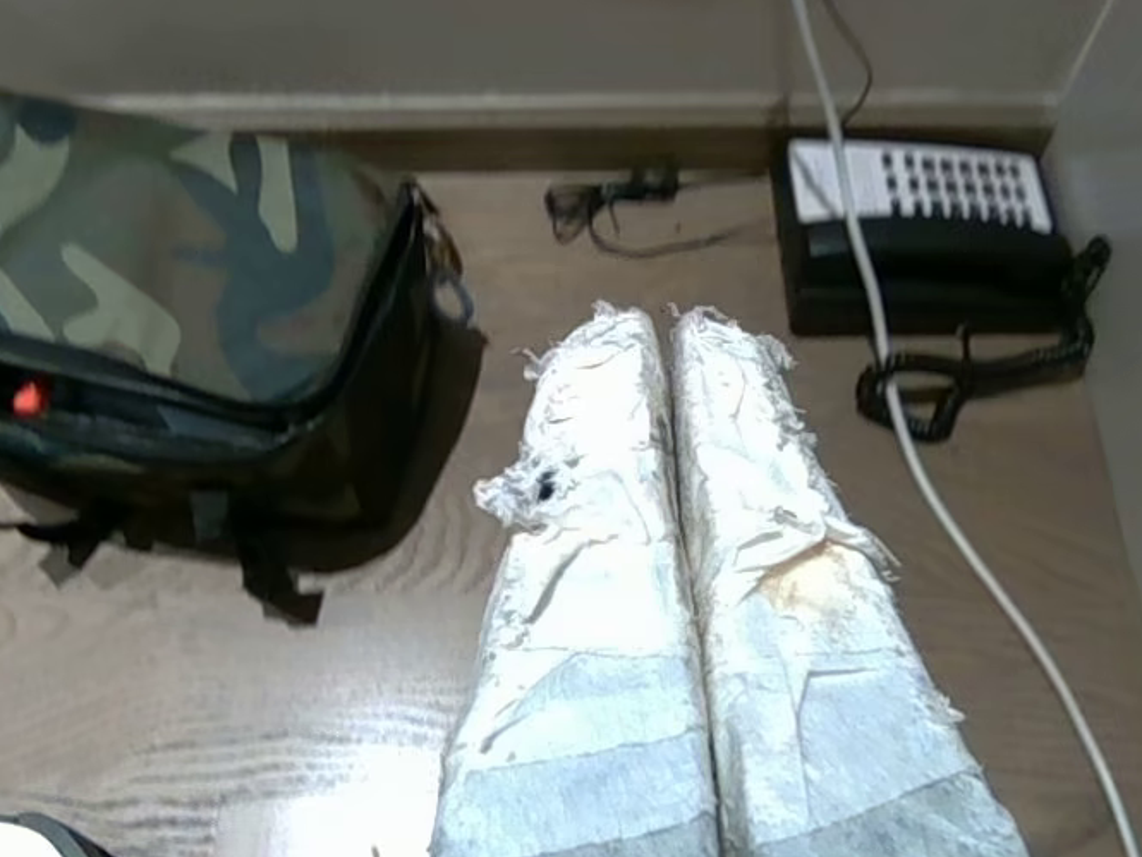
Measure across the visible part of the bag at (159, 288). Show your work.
True size ≈ 30.1 cm
Edge pixels: (92, 548), (201, 128)
Size in pixels = √((201 − 92)² + (548 − 128)²) = 434 px
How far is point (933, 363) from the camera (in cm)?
81.1
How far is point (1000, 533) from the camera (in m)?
0.774
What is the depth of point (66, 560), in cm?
76.7
